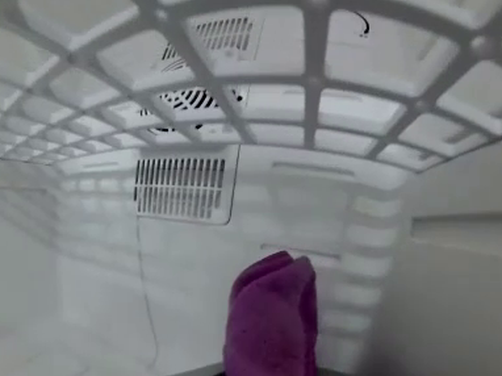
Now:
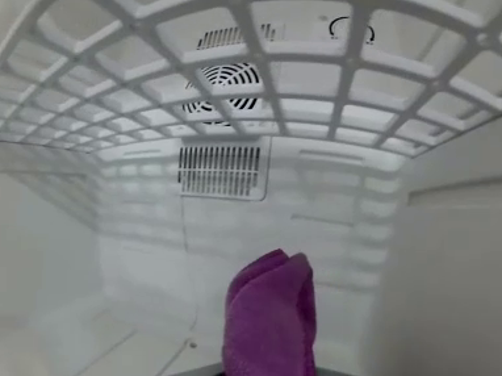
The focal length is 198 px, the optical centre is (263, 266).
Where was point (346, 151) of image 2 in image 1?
[331, 164]
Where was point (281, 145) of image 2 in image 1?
[251, 156]
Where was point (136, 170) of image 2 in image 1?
[93, 185]
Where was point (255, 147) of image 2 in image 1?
[219, 159]
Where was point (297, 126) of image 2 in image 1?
[266, 131]
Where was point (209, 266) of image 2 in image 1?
[167, 300]
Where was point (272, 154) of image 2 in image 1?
[239, 167]
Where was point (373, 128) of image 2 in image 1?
[368, 130]
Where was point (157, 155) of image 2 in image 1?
[114, 169]
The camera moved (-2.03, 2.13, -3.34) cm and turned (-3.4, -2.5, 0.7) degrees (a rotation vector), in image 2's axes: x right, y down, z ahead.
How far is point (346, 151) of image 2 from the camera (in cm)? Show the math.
In image 1: (331, 164)
Lens distortion: too large to triangulate
Depth by eye ≈ 15.0 cm
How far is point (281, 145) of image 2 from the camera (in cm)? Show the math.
In image 1: (251, 156)
Lens distortion: too large to triangulate
Depth by eye ≈ 16.0 cm
